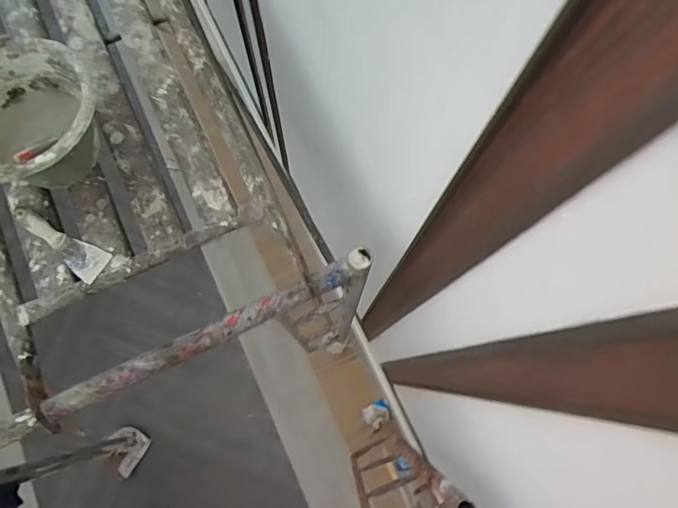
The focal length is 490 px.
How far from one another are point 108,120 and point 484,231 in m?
0.71

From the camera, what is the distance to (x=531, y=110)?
16.26 inches

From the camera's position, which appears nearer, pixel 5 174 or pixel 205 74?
pixel 5 174

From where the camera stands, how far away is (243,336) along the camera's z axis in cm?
250.9

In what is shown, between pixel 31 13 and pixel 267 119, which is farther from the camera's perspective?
pixel 267 119

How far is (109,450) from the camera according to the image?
7.161 ft

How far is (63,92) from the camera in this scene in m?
0.89

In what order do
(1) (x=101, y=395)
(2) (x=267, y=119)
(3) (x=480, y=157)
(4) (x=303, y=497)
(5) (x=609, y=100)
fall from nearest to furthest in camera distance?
(5) (x=609, y=100)
(3) (x=480, y=157)
(1) (x=101, y=395)
(2) (x=267, y=119)
(4) (x=303, y=497)

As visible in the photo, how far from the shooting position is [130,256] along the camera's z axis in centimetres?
83.9

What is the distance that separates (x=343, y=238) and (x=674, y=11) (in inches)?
55.98

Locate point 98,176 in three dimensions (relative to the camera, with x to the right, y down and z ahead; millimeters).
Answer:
(-448, -145, 874)

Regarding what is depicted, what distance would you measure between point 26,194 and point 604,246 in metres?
0.87

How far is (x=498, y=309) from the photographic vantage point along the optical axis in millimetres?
666

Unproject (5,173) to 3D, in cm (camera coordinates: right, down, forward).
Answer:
(-50.3, -12.1, 70.0)

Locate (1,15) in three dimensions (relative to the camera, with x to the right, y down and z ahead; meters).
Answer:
(-0.722, -0.510, 0.992)

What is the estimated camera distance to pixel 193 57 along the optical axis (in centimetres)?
94.7

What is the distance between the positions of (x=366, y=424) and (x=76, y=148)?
215.7 cm

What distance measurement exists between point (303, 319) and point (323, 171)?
608 millimetres

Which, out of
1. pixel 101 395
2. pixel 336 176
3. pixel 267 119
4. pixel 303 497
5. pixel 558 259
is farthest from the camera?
pixel 303 497

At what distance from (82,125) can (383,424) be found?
2.15 meters

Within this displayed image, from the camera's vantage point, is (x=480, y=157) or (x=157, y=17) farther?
(x=157, y=17)

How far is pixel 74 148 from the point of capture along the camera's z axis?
73.2 cm

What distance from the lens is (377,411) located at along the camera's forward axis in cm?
254.7
